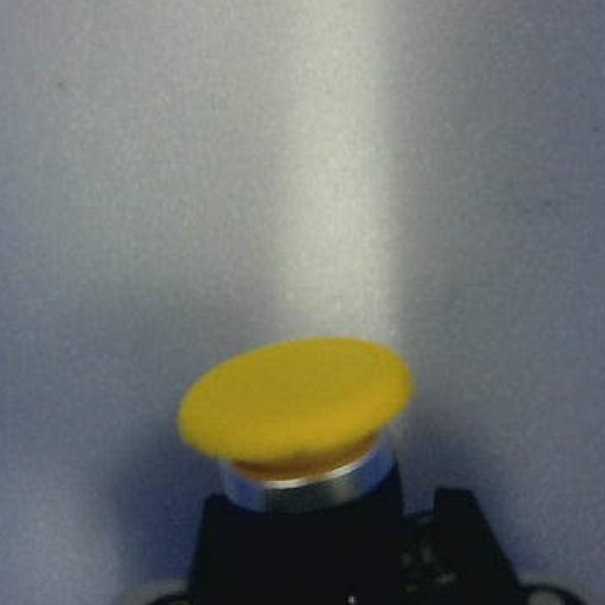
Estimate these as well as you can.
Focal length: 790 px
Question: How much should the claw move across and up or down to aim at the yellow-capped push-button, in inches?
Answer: 0.4 in left, 1.4 in up.

